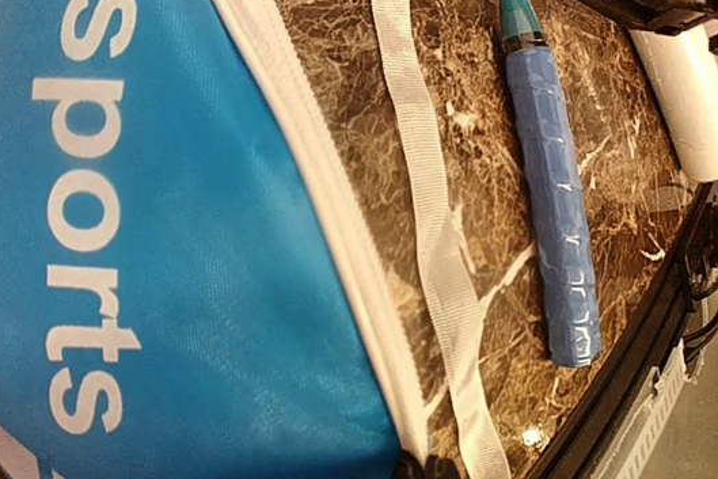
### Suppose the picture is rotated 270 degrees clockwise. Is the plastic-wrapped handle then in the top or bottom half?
top

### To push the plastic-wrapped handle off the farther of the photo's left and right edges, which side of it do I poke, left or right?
right

